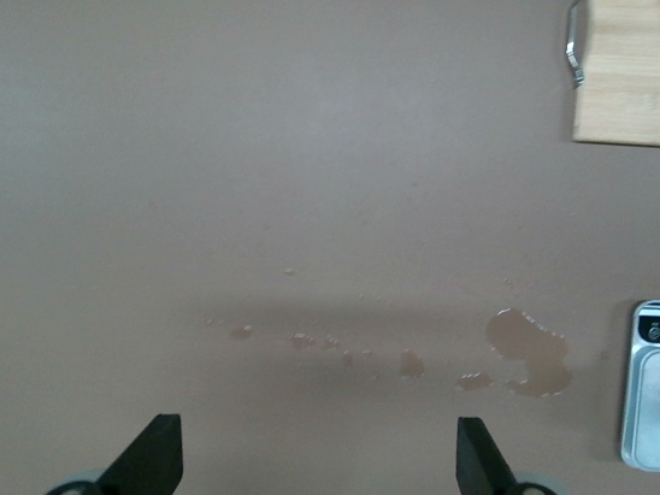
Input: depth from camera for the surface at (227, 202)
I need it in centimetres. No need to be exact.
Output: around 56 centimetres
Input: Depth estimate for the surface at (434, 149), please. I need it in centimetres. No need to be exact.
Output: around 53 centimetres
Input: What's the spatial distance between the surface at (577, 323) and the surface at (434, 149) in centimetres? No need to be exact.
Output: around 27 centimetres
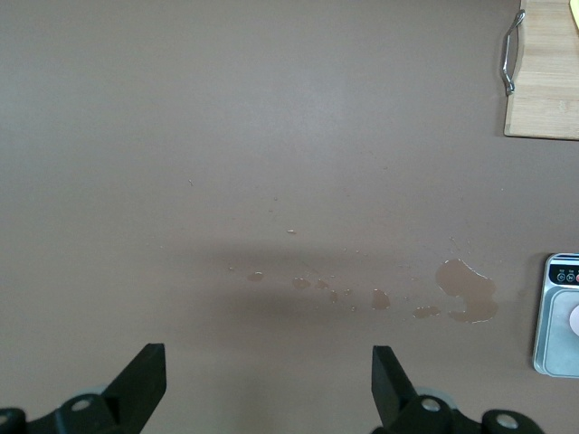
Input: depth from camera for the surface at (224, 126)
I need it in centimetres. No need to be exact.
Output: around 55 centimetres
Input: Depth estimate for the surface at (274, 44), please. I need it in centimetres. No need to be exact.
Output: around 53 centimetres
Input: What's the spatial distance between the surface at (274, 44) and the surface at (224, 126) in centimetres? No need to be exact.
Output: around 14 centimetres
